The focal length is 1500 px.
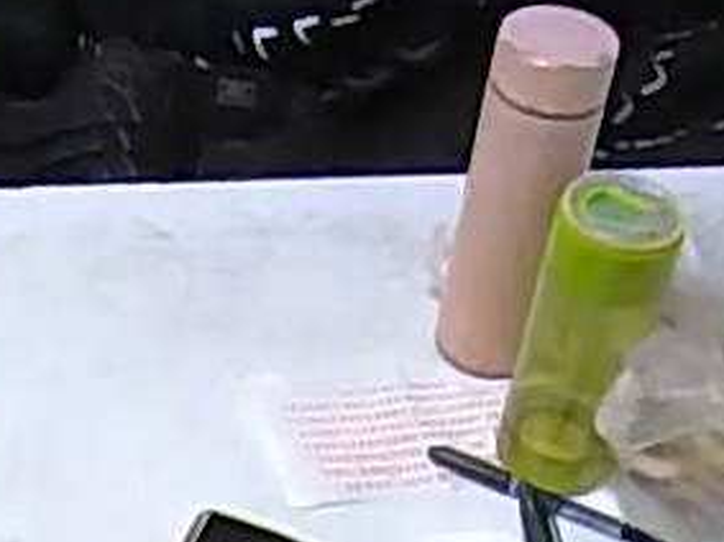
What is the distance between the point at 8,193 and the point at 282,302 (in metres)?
0.221

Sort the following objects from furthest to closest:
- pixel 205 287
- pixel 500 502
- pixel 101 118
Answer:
1. pixel 101 118
2. pixel 205 287
3. pixel 500 502

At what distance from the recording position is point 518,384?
0.931m

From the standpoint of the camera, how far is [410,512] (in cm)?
86.4

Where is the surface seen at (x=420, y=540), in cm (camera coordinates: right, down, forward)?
(3.2, 15.0, 84.9)

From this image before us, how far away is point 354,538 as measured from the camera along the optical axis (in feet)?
2.787

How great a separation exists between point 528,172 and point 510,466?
0.576ft

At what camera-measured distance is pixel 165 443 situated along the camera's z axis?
89.3 cm

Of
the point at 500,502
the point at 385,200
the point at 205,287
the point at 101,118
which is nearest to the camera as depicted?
the point at 500,502

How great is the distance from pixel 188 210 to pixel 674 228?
15.43 inches

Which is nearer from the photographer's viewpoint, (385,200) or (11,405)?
(11,405)

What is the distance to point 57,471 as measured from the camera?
86.4 cm

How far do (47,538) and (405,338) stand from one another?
0.281m

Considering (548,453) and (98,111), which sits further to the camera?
(98,111)

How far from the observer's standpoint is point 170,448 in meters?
0.890

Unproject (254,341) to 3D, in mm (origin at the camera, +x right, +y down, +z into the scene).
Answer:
(-70, 46, 976)

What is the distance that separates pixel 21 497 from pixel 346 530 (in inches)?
7.31

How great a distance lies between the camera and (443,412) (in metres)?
0.936

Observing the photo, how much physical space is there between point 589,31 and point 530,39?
34mm

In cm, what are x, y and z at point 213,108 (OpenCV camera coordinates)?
(-17.3, -19.0, 174.5)

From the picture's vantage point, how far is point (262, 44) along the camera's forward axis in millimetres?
1840

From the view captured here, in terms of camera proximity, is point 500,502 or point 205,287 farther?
point 205,287

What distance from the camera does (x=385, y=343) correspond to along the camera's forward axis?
38.65 inches
